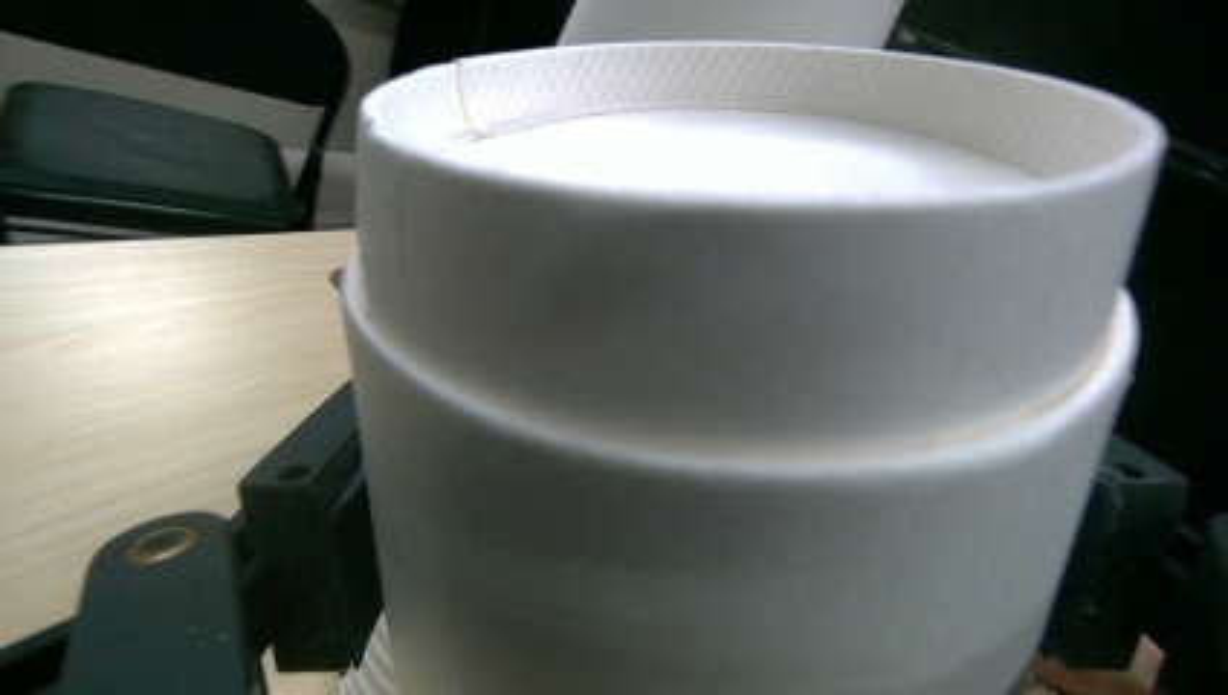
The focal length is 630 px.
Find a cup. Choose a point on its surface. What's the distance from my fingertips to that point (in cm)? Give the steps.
Where the fingertips would meet: pixel (667, 389), depth: about 11.4 cm
Cup: pixel (739, 380), depth: about 4.3 cm
Forward = object depth - fingertip depth = 4.3 - 11.4 = -7.1 cm
Right of the fingertips: about -0.1 cm
Down from the fingertips: about -0.5 cm
Total distance = sqrt(forward^2 + right^2 + down^2) = sqrt((-7.1)^2 + (-0.1)^2 + (-0.5)^2) = 7.1 cm
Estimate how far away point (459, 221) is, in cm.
4.5
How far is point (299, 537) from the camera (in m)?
0.067
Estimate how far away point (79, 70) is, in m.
1.158
